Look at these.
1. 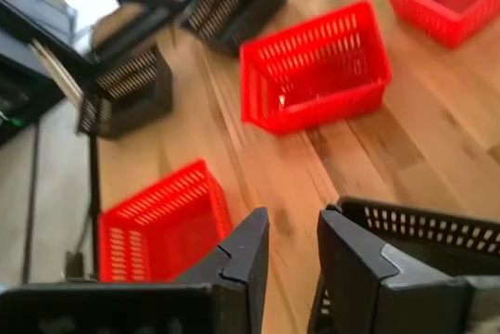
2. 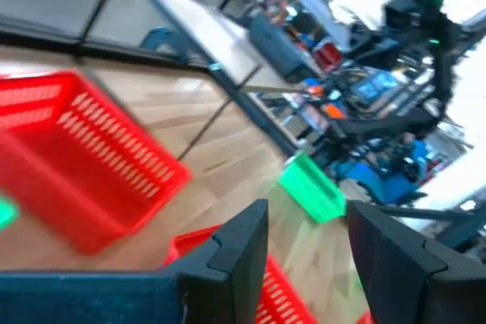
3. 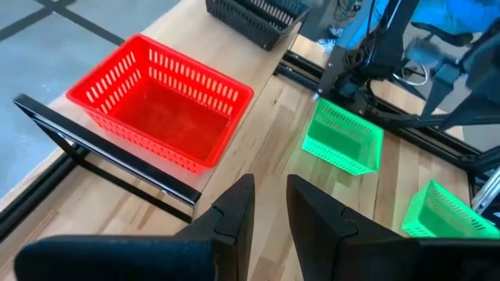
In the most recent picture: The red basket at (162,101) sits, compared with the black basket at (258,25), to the left in the photo.
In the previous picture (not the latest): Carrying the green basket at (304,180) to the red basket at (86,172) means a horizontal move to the left in the frame.
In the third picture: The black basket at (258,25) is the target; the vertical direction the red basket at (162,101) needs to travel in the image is up.
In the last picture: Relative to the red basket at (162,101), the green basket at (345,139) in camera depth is farther.
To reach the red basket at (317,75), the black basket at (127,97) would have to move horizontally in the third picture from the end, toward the right.
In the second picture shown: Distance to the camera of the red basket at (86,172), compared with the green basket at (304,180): closer.
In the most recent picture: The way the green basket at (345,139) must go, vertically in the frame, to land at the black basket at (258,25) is up.
